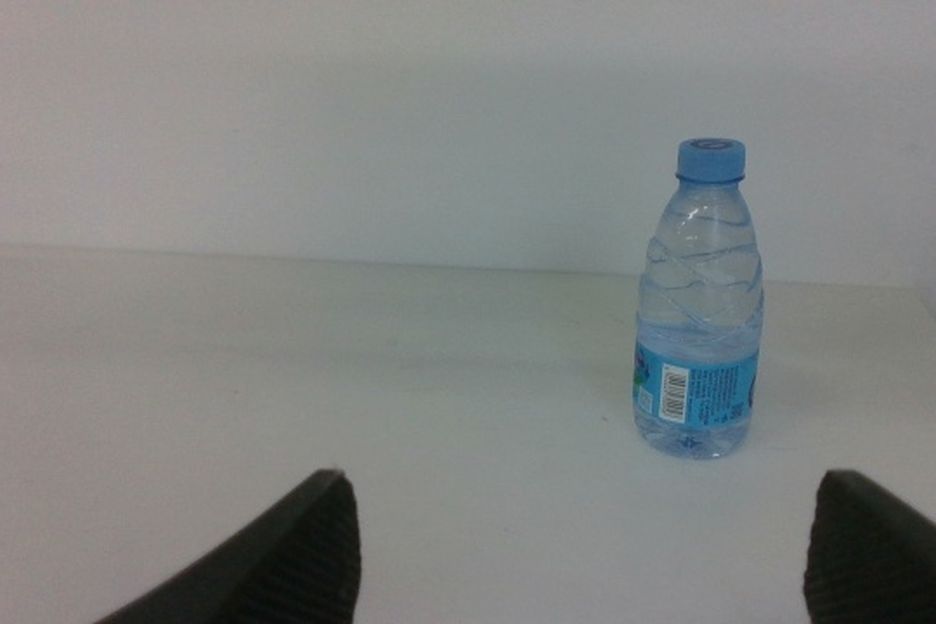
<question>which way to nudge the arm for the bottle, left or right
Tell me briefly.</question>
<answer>To center on the bottle, the arm must translate right.</answer>
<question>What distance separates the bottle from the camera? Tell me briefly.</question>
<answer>The bottle appears at a camera distance of 38.2 cm.</answer>
